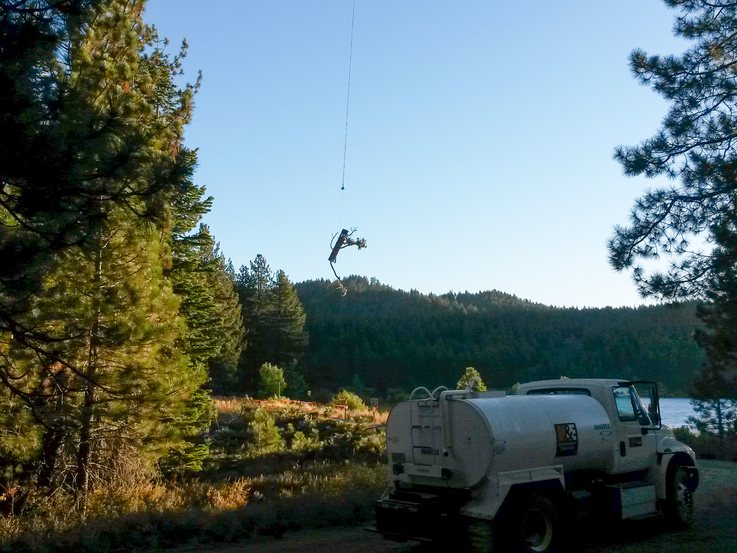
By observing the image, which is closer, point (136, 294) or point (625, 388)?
point (625, 388)

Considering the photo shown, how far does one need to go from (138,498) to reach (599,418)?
34.8 feet

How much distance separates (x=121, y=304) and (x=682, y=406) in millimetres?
56048

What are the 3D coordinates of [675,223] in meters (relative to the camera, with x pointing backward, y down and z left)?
(-14.95, -1.13, -6.53)

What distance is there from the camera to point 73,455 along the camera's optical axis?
18.0 m

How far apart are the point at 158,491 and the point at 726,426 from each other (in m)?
34.1

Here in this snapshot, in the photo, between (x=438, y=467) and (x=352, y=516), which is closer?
(x=438, y=467)

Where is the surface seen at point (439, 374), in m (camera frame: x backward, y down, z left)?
(-63.33, 8.76, -6.33)

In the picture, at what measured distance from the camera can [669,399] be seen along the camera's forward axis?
169ft

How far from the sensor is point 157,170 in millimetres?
7093

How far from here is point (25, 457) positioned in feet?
49.3

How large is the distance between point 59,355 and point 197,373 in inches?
570

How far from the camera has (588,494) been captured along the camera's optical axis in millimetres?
10149

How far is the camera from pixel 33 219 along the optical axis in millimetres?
7069

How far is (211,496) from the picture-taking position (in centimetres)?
1633

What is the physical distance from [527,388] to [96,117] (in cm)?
799

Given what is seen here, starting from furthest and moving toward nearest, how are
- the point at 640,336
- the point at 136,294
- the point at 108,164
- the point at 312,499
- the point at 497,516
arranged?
1. the point at 640,336
2. the point at 136,294
3. the point at 312,499
4. the point at 497,516
5. the point at 108,164

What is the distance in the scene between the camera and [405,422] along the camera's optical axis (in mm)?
10267

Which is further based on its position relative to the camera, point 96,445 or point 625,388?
point 96,445

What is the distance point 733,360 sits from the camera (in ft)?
82.6

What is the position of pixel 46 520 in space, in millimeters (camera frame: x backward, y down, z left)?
(-11754, 4036, 5322)

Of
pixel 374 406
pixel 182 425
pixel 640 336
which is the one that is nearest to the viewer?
pixel 182 425

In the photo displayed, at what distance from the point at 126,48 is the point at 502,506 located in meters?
15.2
